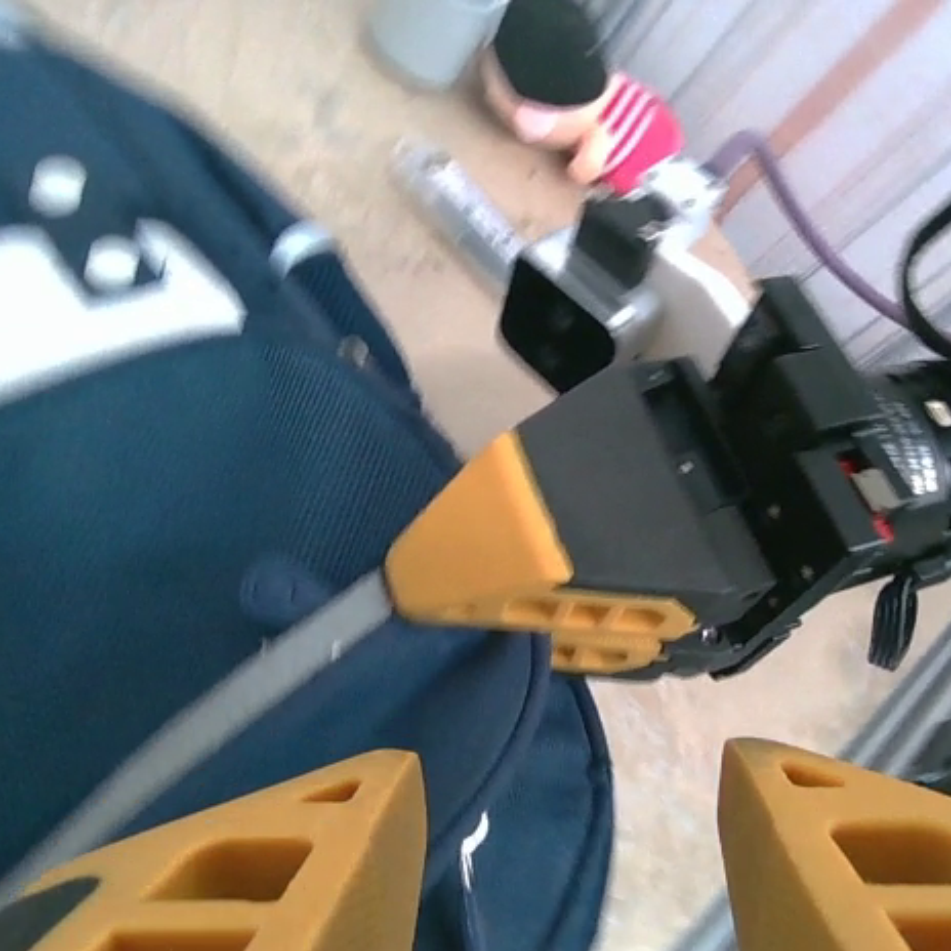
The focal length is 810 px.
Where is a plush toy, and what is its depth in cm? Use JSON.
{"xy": [554, 91], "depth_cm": 56.3}
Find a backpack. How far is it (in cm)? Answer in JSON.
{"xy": [193, 480], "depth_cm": 21.0}
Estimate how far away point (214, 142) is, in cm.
31.8
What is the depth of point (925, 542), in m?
0.193
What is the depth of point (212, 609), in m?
0.199
